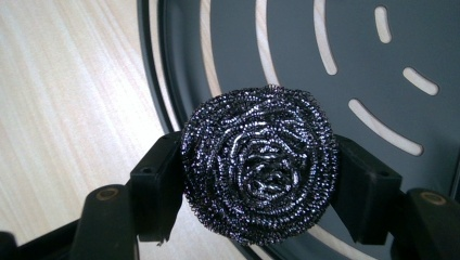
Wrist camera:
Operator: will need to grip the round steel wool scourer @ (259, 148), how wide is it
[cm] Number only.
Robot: 4.6
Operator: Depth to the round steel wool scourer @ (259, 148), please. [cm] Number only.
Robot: 6.6
